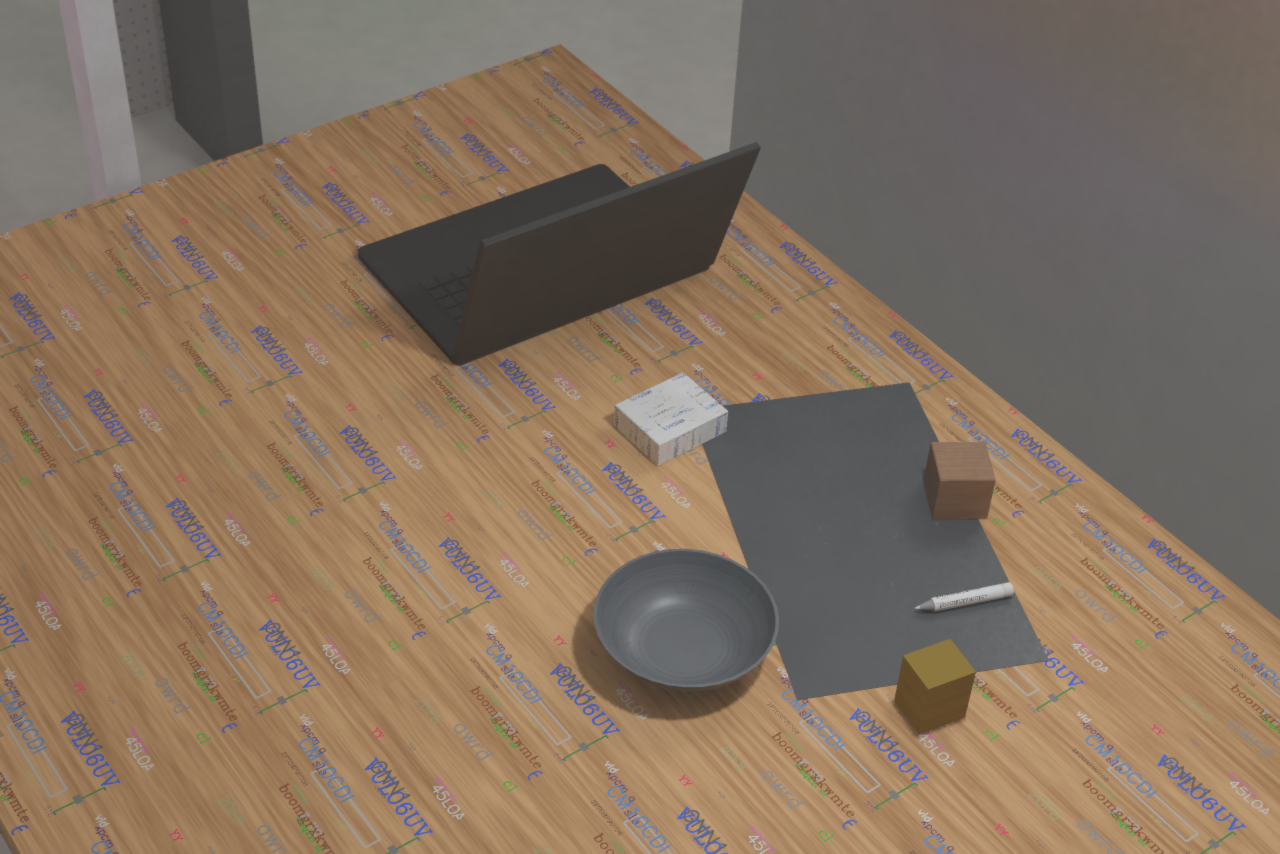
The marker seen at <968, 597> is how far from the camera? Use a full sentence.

By my estimate, the marker seen at <968, 597> is 178 cm from the camera.

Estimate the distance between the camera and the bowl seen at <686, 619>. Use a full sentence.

Relative to the camera, the bowl seen at <686, 619> sits at a depth of 176 cm.

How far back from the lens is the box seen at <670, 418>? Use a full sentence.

In camera coordinates, the box seen at <670, 418> has a depth of 192 cm.

